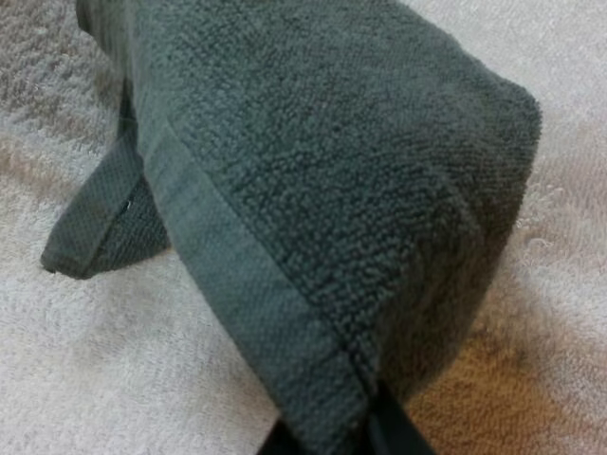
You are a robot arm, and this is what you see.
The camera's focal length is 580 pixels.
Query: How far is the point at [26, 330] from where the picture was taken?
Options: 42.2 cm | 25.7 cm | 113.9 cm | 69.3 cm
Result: 25.7 cm
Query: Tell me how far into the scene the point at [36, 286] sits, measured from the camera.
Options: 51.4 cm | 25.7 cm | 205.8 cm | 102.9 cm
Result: 25.7 cm
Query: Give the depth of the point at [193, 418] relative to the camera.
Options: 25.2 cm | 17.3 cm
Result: 25.2 cm
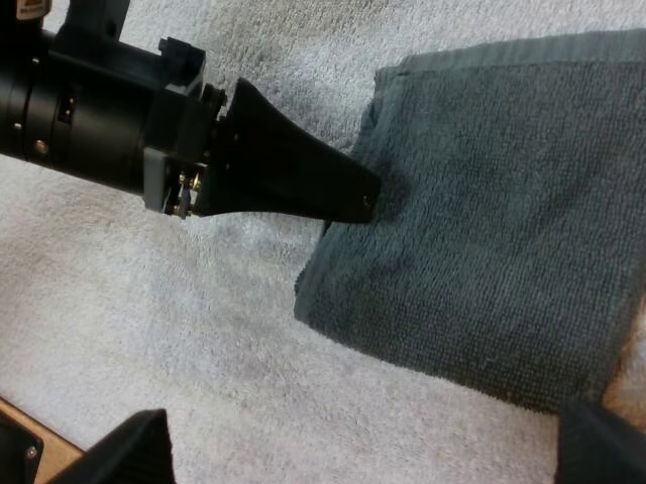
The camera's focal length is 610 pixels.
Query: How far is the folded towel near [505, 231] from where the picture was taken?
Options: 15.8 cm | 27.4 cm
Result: 27.4 cm
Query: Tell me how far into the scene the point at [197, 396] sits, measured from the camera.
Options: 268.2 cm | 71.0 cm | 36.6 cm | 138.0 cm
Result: 36.6 cm
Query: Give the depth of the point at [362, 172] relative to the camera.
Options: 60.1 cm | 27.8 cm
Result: 27.8 cm
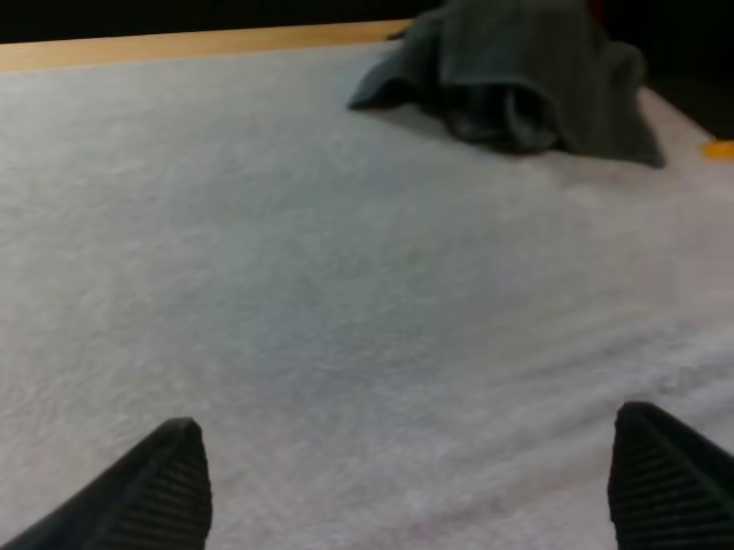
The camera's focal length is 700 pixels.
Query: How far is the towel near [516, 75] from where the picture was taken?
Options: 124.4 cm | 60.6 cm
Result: 60.6 cm
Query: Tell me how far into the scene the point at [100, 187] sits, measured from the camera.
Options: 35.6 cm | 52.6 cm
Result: 52.6 cm
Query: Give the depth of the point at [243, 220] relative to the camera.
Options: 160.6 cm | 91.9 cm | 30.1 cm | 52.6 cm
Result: 52.6 cm
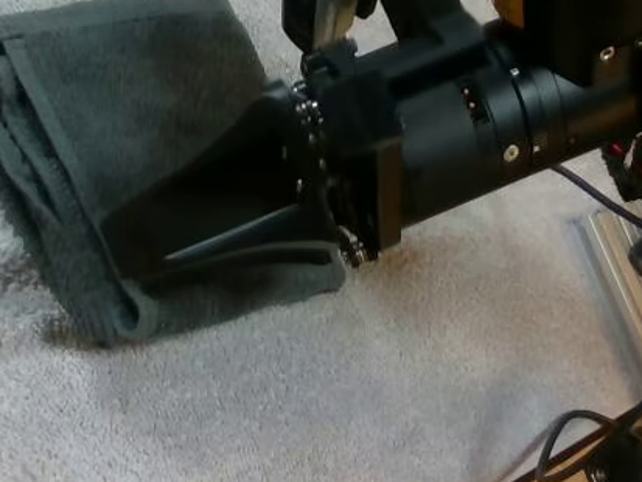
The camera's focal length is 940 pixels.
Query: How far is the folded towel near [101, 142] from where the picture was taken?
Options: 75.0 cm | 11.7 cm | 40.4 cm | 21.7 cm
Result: 40.4 cm
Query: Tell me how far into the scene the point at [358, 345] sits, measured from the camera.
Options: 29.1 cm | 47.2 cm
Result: 47.2 cm
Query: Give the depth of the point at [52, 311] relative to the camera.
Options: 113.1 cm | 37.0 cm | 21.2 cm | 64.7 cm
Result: 37.0 cm
